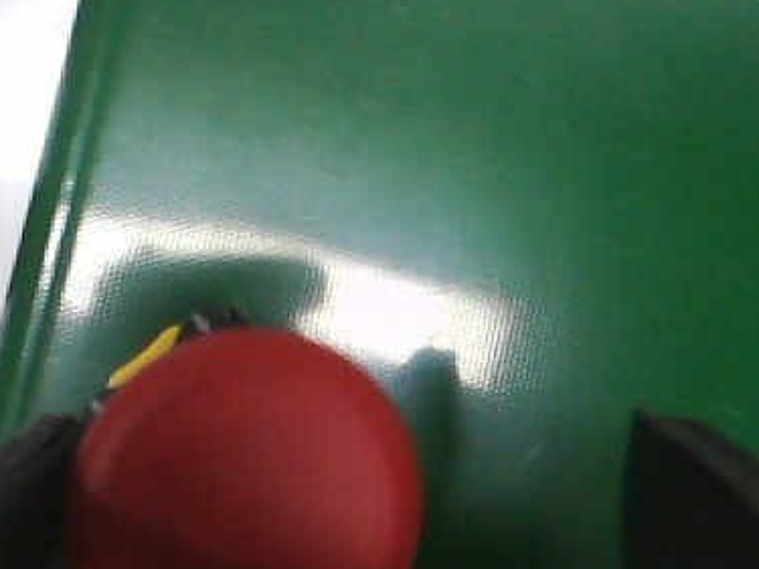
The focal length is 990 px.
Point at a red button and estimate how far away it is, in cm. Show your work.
Position in the image: (249, 484)
Edges: (71, 515), (419, 515)
Size in pixels = 419 − 71 = 348 px
Actual size ≈ 3.8 cm
Depth = focal length × actual size ÷ size in pixels = 990 × 3.8 ÷ 348 = 10.8 cm
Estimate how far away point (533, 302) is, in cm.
18.7
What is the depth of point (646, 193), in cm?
19.1
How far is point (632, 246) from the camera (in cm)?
19.0
